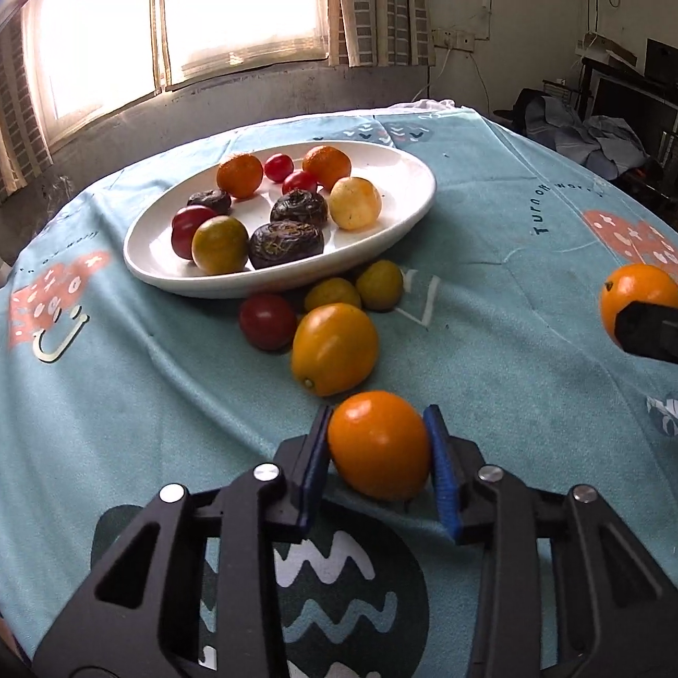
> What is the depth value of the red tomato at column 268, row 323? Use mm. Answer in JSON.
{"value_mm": 149}
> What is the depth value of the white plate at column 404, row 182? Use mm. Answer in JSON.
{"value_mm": 258}
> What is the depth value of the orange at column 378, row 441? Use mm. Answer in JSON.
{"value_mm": 94}
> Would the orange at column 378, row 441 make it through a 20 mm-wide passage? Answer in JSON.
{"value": false}
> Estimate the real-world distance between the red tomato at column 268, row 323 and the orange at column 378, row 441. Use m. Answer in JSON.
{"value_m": 0.085}
